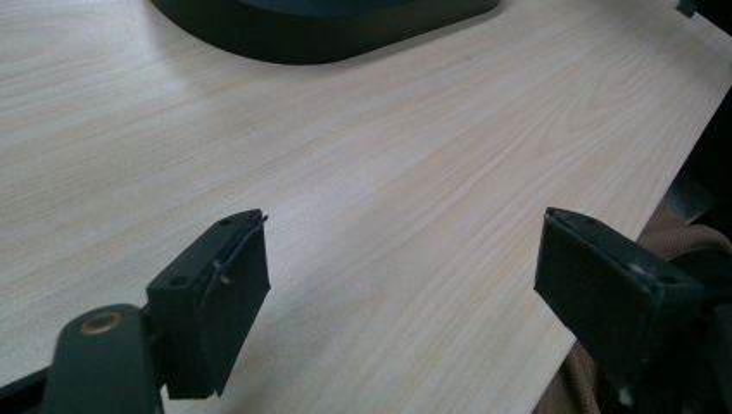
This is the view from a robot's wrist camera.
**Question:** Range to the spot at [283, 173], in millimeters? Roughly is fine.
**Answer:** That's 163 mm.

**Question:** Find the distance between the spot at [182, 273] and the camera. I need it in millimeters. Roughly is fine.
**Answer:** Looks like 66 mm.

**Question:** Under 360 mm from the camera, the spot at [168, 144]?
**Answer:** yes

**Question:** Which is farther from the spot the photo was taken from, the spot at [584, 78] or the spot at [358, 213]?
**Answer:** Looks like the spot at [584, 78].

**Question:** I'd like the distance from the camera to the spot at [315, 326]. I need it in millimeters. Roughly is fine.
**Answer:** Around 134 mm.

